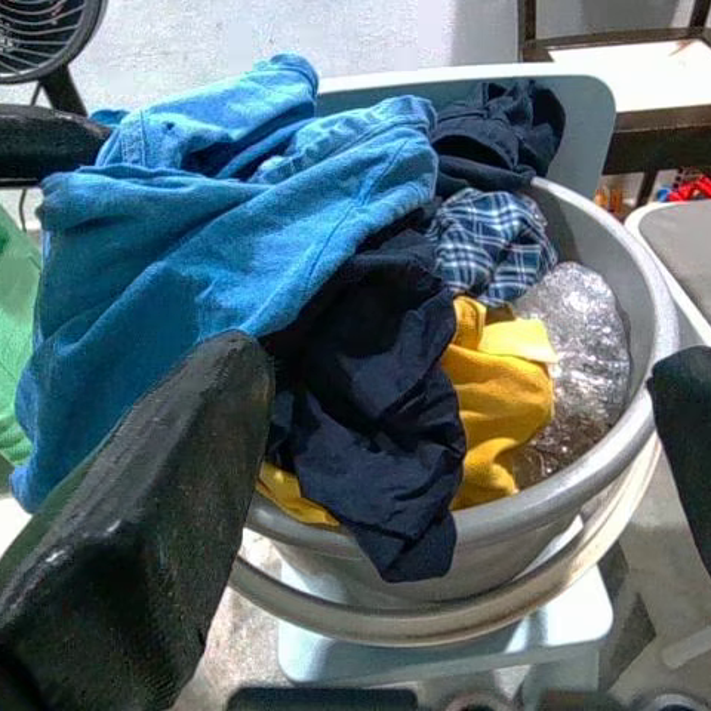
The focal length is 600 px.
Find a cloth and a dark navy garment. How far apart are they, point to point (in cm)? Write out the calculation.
Cloth: at (495, 251), depth ≈ 34.6 cm
Dark navy garment: at (366, 428), depth ≈ 25.4 cm
Gap in the image plane ≈ 11.2 cm
Depth gap = 34.6 − 25.4 = 9.2 cm
Distance = √(gap in the image plane² + depth gap²) = √(11.2² + 9.2²) = 14.5 cm
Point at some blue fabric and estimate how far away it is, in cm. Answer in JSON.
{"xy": [225, 200], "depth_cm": 25.3}
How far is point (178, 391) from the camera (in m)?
0.08
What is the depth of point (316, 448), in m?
0.26
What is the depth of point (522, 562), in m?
0.35
